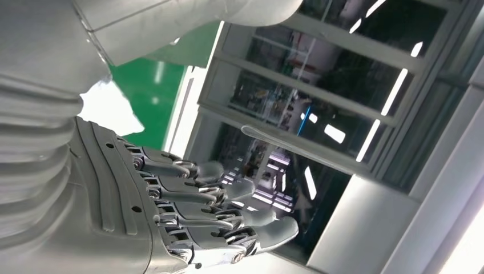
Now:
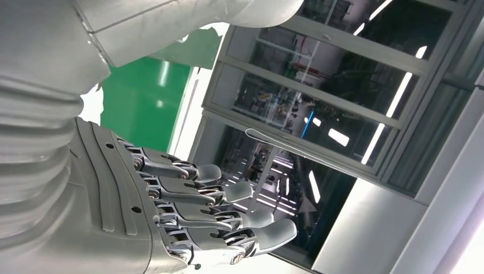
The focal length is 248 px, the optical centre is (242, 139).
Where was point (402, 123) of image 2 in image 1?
[396, 120]
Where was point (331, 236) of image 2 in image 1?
[327, 232]
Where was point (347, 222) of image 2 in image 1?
[342, 219]
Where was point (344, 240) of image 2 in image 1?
[339, 236]
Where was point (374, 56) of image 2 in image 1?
[370, 53]
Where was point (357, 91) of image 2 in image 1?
[352, 88]
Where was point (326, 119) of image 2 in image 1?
[322, 115]
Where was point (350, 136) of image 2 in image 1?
[346, 133]
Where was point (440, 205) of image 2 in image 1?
[433, 202]
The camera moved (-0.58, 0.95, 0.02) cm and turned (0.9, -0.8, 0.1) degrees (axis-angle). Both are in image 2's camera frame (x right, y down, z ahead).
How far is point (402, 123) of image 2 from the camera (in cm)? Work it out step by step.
Match in image 1: (396, 120)
Lens distortion: small
Corrected for the turn = (396, 120) rotated by (-0.9, 0.8, -0.1) degrees = (401, 123)
Parallax in x = 401 − 402 = -1 px, too small to triangulate
Depth ≈ 252.6 cm
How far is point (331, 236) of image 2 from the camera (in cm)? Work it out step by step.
Match in image 1: (327, 232)
Lens distortion: small
Corrected for the turn = (327, 232) rotated by (-0.9, 0.8, -0.1) degrees = (332, 237)
Parallax in x = 332 − 331 = 1 px, too small to triangulate
Depth ≈ 280.2 cm
